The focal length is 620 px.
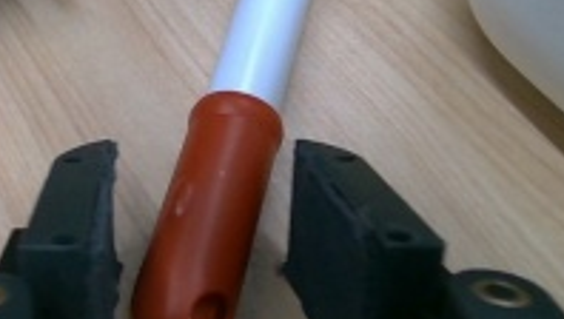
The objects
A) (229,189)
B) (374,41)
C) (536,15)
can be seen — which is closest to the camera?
(229,189)

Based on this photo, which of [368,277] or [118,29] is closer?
[368,277]

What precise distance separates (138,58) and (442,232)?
70mm

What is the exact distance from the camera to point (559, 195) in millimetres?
130

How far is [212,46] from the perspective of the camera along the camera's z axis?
13.7cm

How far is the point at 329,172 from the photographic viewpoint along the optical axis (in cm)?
8.6

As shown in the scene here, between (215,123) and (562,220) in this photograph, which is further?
(562,220)

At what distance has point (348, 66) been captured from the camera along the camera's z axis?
0.139m

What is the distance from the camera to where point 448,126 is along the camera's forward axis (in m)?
0.135

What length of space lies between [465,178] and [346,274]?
59 mm

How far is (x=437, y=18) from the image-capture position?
0.495 ft

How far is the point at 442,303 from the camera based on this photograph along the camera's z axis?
0.073 m

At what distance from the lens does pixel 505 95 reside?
0.142m

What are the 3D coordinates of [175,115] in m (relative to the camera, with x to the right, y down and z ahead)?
(-0.022, -0.009, 0.125)

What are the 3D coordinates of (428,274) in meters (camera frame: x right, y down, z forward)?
(0.016, 0.013, 0.073)

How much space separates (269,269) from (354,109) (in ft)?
0.132

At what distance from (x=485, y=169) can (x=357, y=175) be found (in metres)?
0.054

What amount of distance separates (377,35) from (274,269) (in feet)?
0.203

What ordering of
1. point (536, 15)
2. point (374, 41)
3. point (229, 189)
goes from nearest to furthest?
point (229, 189)
point (536, 15)
point (374, 41)

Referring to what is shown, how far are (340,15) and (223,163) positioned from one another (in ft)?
0.224

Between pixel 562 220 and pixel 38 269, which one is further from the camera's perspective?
pixel 562 220

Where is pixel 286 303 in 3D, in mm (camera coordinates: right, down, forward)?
(0, 25, 109)

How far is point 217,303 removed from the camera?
0.091m
